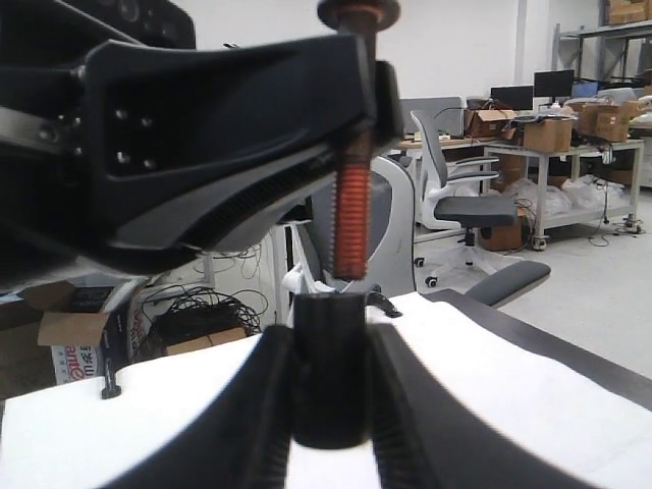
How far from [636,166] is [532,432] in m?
3.72

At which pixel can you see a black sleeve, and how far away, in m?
(329, 367), 0.106 m

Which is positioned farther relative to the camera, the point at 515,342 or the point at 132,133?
the point at 515,342

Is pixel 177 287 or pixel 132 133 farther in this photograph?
pixel 177 287

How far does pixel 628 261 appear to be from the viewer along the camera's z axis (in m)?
3.05

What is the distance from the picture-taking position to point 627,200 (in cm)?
356.3

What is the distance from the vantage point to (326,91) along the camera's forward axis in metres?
0.12

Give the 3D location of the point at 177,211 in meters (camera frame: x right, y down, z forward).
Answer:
(-0.038, -0.002, 0.128)

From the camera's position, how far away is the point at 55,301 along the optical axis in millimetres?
1867

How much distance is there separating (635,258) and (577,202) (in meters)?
0.55

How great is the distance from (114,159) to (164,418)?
0.49 metres

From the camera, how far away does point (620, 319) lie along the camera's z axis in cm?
229.6

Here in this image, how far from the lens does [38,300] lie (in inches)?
72.35

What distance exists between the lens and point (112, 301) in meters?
1.79

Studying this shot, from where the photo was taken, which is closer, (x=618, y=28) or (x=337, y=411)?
(x=337, y=411)

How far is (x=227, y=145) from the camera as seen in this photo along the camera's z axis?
0.13 meters

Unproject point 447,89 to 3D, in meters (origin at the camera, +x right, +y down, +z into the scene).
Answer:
(1.319, -1.432, 5.447)

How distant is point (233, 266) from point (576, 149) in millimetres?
2340
